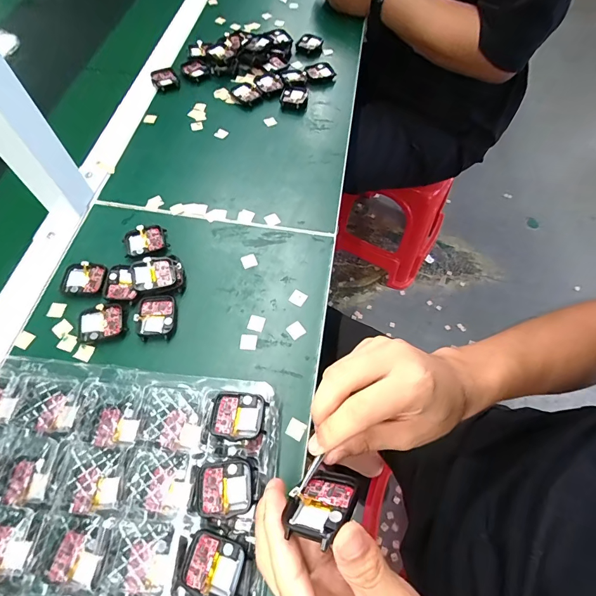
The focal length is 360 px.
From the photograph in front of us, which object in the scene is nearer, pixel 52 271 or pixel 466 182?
pixel 52 271

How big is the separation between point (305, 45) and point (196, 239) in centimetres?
41.8

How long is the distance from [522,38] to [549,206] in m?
0.975

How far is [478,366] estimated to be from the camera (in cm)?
29.9

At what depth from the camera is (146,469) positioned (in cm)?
29.2

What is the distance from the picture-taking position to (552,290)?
128.3 centimetres

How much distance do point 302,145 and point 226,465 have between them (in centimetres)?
40.6

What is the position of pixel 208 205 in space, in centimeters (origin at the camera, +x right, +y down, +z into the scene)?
(-11.0, -11.4, 44.4)

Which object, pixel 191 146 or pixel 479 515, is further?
pixel 191 146

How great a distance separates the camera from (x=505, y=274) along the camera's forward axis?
1.297m

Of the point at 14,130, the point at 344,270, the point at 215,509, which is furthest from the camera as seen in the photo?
the point at 344,270

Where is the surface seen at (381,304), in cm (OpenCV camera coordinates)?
(28.5, 2.3, 123.1)

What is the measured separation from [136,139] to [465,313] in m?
1.107

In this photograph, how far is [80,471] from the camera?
0.944 ft

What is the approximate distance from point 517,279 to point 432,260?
0.301m

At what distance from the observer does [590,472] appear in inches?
10.33

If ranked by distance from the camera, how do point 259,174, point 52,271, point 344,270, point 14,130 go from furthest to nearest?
1. point 344,270
2. point 259,174
3. point 52,271
4. point 14,130

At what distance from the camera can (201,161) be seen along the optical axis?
47.4 centimetres

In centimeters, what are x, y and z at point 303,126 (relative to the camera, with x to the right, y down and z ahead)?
(0.8, -24.5, 51.5)

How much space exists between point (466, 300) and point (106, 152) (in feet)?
3.811

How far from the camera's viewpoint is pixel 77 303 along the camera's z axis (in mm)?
373

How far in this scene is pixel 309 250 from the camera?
416mm
